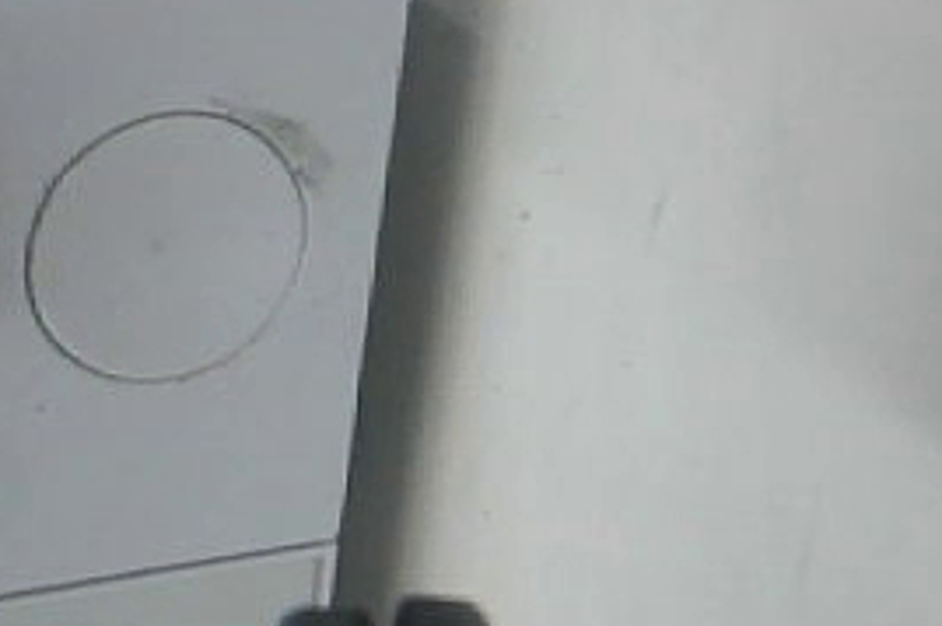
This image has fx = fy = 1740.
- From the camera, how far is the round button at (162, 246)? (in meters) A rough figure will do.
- 0.21 m
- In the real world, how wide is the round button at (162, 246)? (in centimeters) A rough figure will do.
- 3 cm
